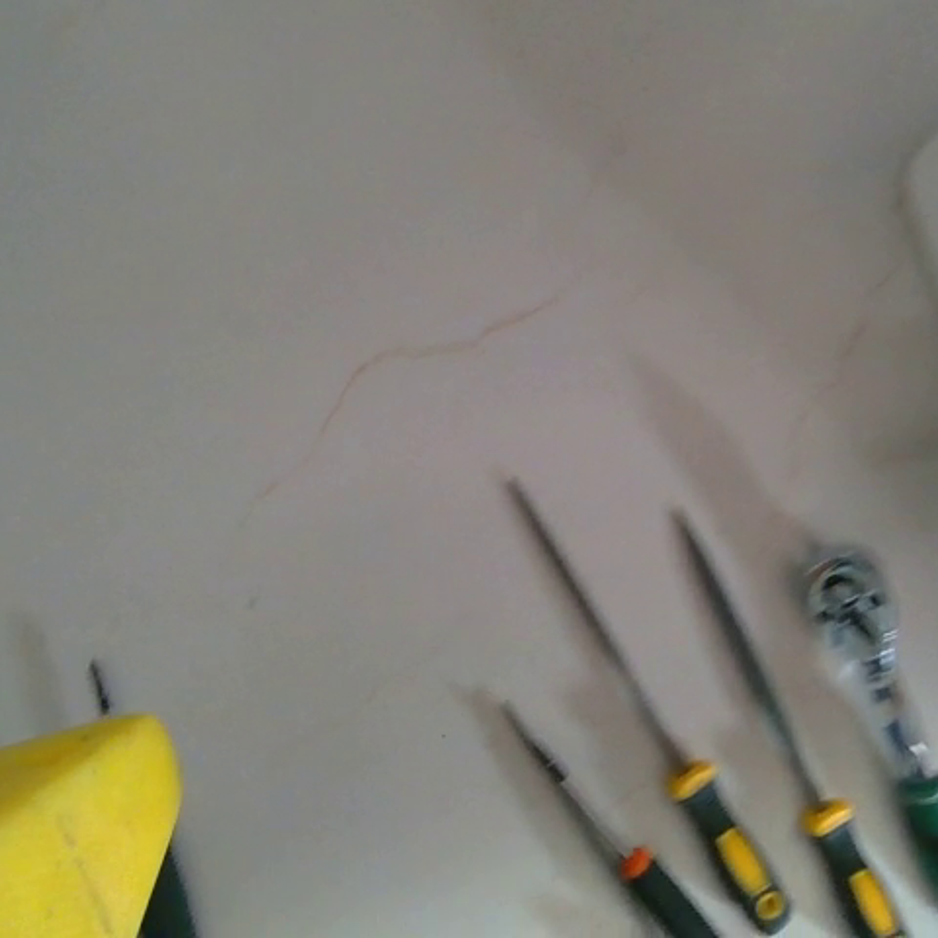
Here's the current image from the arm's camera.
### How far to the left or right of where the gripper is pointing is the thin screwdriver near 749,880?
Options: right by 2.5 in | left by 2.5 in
right by 2.5 in

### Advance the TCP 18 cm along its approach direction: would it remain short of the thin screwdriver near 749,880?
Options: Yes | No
No

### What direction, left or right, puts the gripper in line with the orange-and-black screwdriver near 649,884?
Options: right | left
right

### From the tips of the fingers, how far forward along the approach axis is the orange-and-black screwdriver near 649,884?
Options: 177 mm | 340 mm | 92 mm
92 mm

